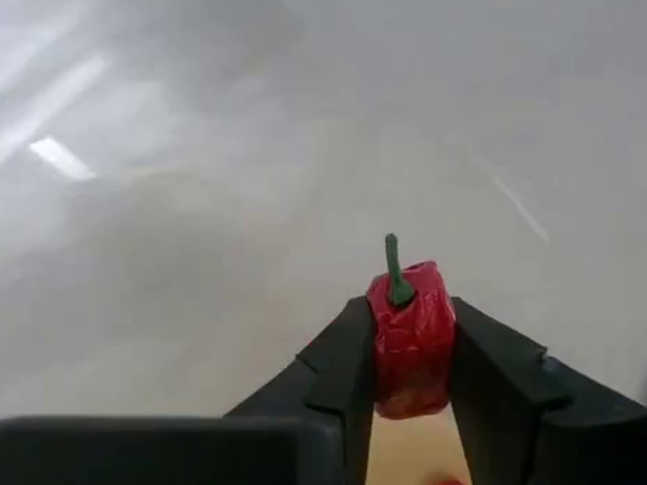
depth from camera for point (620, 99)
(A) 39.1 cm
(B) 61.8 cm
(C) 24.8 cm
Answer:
C
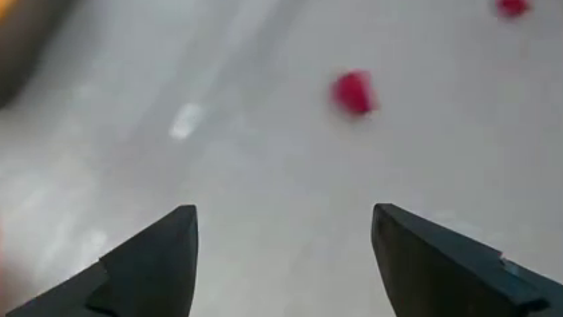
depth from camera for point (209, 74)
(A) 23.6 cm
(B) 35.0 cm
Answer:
B
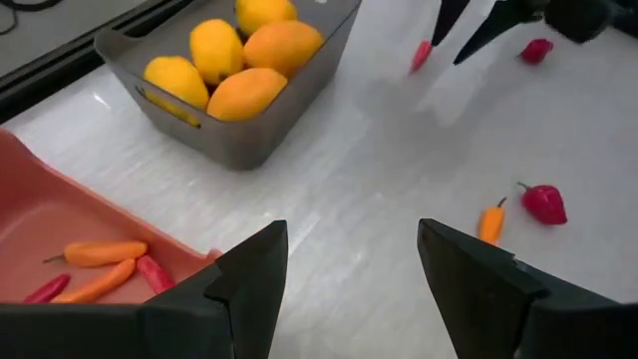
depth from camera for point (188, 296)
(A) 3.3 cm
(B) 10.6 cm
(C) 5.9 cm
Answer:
C
